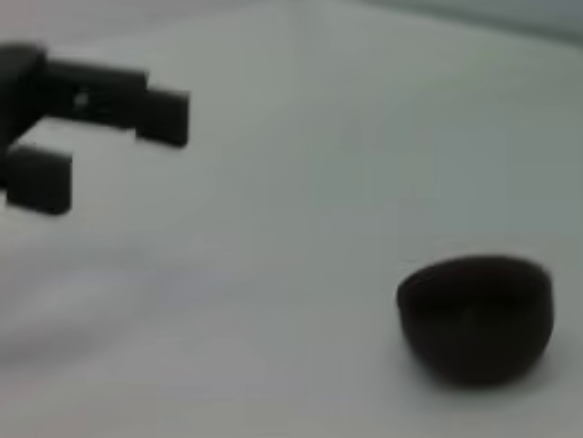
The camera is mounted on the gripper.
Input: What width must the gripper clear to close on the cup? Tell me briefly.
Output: Close to 5 cm.
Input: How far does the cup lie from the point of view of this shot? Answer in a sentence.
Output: It's about 45 cm away.
